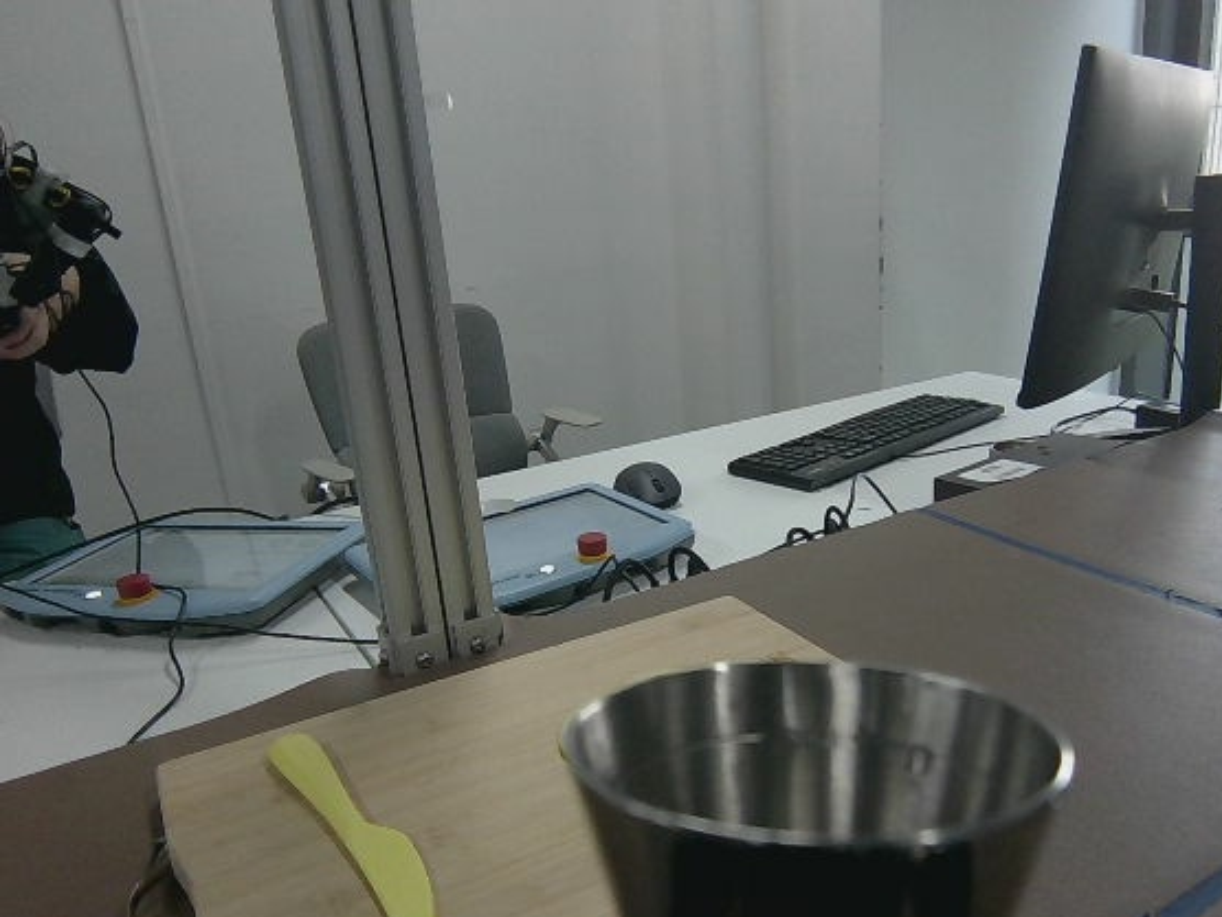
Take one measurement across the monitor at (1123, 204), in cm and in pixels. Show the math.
Physical span ≈ 31.0 cm
Opposite edges: (1091, 380), (1150, 60)
Span in pixels = √((1150 - 1091)² + (380 - 60)²) = 325 px
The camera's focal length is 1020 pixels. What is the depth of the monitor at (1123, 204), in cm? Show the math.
Depth = focal length × physical span / span in pixels = 1020 × 31.0 / 325 = 97.3 cm
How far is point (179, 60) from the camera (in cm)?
207.0
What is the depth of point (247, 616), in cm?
91.1
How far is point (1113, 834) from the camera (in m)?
0.428
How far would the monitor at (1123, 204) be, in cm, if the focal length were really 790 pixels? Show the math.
Depth = focal length × physical span / span in pixels = 790 × 31.0 / 325 = 75.4 cm
